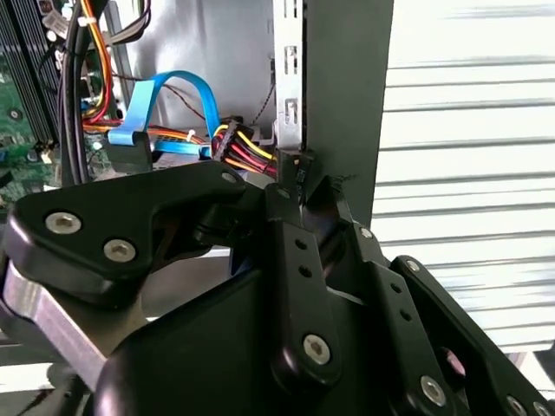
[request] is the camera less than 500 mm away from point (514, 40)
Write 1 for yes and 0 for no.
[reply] 1
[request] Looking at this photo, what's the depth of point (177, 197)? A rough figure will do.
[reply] 91 mm
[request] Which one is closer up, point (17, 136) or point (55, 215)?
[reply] Point (55, 215)
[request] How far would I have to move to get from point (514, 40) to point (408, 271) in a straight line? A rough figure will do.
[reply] 306 mm
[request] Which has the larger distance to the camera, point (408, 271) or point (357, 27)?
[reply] Point (357, 27)
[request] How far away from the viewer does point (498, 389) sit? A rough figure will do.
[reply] 78 mm
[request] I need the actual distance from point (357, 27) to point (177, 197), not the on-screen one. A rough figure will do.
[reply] 104 mm
